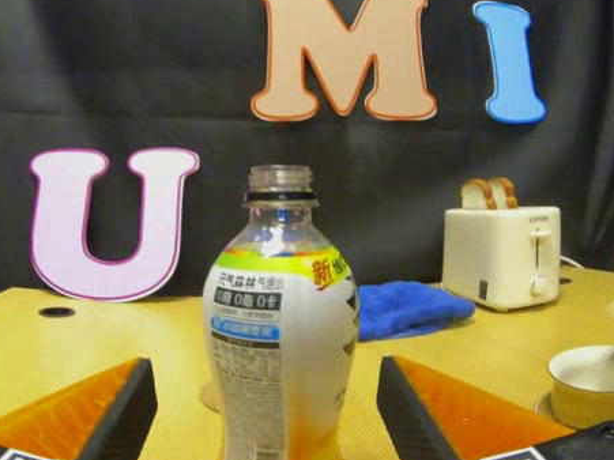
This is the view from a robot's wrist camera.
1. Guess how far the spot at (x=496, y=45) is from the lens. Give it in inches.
29.6 inches
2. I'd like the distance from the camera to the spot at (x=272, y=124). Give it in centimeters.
68.7 centimeters
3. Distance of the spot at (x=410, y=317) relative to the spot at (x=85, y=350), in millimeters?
370 millimeters
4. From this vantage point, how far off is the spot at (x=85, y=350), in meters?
0.418 meters
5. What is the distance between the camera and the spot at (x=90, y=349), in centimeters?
42.7 centimeters
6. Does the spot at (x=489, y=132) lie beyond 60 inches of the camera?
no
